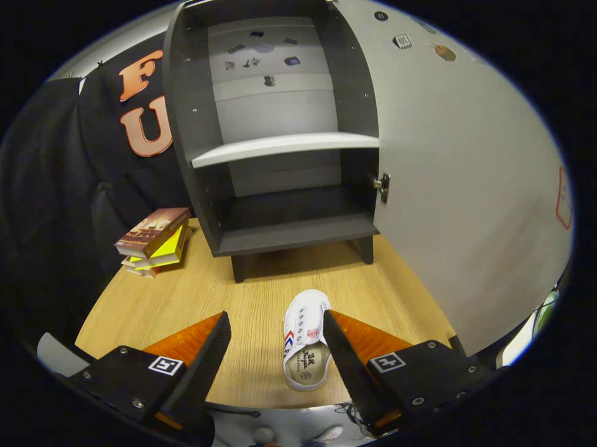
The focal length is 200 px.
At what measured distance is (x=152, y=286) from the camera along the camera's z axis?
43.8 centimetres

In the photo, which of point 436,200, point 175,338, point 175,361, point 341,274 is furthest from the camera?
point 341,274

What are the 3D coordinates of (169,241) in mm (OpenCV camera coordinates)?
(-376, 57, 511)

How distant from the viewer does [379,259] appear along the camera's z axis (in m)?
0.491

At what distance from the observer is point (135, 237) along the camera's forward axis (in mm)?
463

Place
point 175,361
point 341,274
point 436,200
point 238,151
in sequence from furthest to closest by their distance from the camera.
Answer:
point 341,274
point 238,151
point 436,200
point 175,361

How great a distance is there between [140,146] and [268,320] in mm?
837

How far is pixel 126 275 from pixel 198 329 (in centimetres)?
63.3

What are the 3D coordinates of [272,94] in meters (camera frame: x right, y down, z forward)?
(-0.060, -0.422, 0.462)

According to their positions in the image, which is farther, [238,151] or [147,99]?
[147,99]

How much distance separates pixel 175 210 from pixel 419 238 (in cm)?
70.0

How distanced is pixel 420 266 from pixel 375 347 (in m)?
0.241

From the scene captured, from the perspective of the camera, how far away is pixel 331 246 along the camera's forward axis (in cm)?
55.4

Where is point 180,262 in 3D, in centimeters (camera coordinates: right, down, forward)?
(-35.6, 13.3, 53.3)

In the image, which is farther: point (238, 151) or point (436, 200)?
point (238, 151)

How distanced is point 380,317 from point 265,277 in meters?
0.283

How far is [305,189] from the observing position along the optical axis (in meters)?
0.648

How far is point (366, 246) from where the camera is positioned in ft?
1.544

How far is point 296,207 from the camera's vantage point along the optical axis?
0.540 m

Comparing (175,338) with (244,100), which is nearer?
(175,338)

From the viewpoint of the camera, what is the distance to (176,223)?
1.833 feet

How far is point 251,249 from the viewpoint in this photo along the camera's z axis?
386mm

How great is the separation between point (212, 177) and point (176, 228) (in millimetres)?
273
